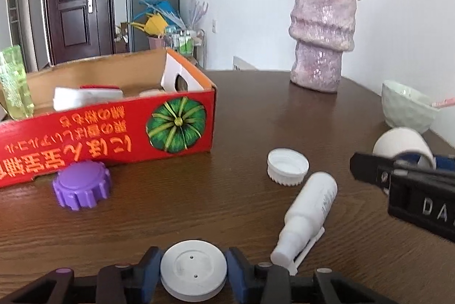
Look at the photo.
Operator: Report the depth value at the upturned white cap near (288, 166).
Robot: Approximately 9.5in.
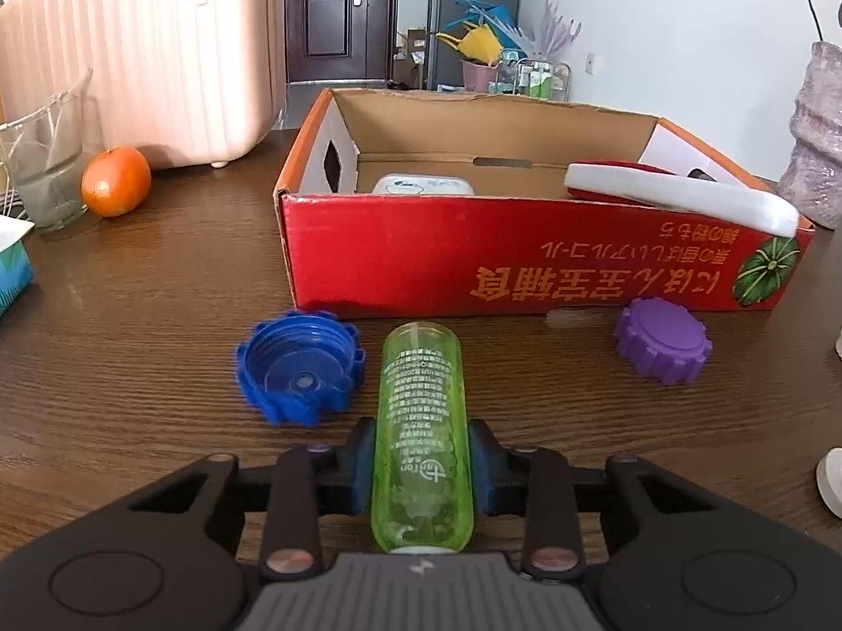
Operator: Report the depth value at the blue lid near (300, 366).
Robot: Approximately 7.3in.
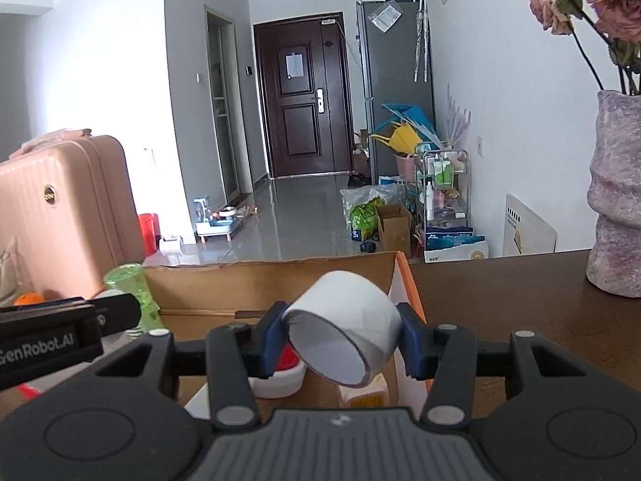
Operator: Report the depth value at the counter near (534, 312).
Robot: Approximately 13.7in.
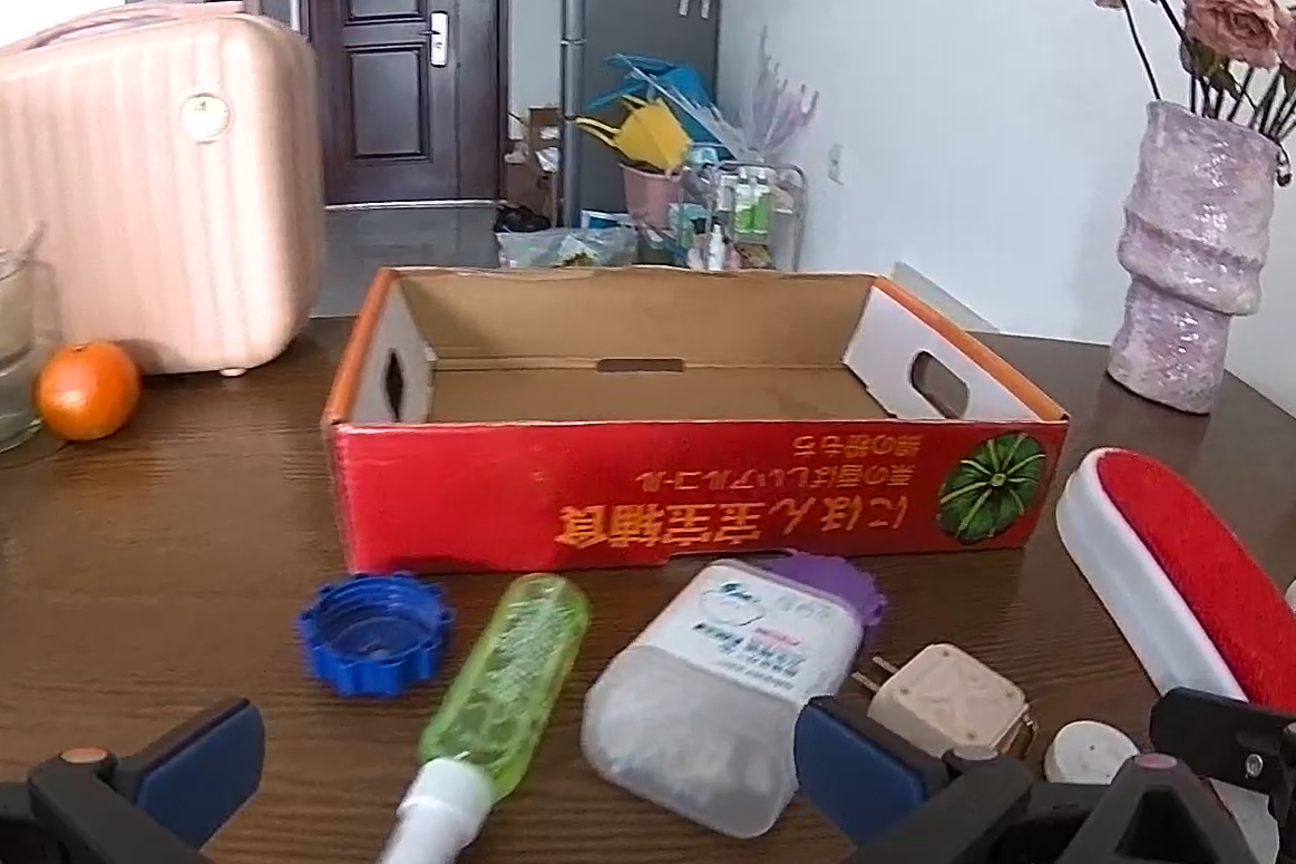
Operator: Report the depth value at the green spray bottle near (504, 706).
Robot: Approximately 9.5in.
